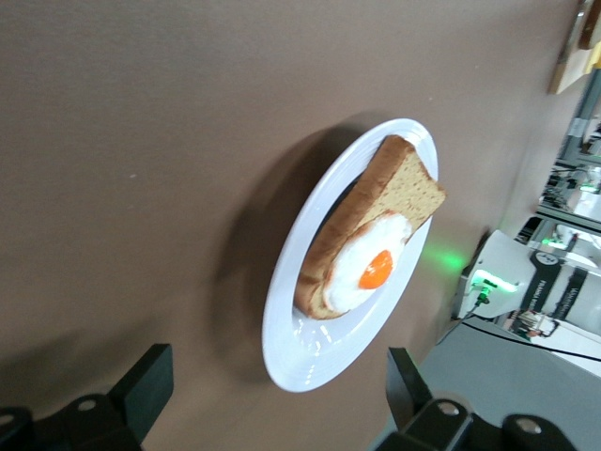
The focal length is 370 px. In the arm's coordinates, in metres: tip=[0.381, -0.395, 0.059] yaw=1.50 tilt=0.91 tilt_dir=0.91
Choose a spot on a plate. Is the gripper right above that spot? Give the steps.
Plate: pixel (310, 356)
Where the gripper would land: (195, 298)
Error right in the picture ≈ 0.069 m
Error up in the picture ≈ -0.090 m
Picture right, in the arm's axes = (cos(yaw), sin(yaw)) = (cos(1.50), sin(1.50)) = (0.071, 0.997)
Picture up, in the arm's axes = (-sin(yaw), cos(yaw)) = (-0.997, 0.071)
Move = error right * picture right + error up * picture up = 0.069 * (0.071, 0.997) + (-0.090) * (-0.997, 0.071) = (0.095, 0.062) m
New position = tip + move = (0.381, -0.395) + (0.095, 0.062) = (0.476, -0.333) m
Length of the move = sqrt(0.095^2 + 0.062^2) = 0.113 m
Lined up (within 0.02 m)? 0.113 >= 0.02, so no
